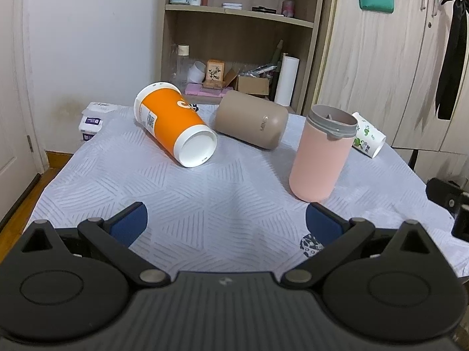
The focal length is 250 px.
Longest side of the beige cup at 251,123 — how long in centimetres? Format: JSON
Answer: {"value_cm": 10.9}
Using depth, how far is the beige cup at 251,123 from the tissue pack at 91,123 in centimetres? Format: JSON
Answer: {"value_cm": 75.3}
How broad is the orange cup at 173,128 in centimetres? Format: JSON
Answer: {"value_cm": 7.0}
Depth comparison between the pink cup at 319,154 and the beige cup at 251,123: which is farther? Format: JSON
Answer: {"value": "beige cup"}
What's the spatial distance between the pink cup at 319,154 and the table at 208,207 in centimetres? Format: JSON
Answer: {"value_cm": 13.6}
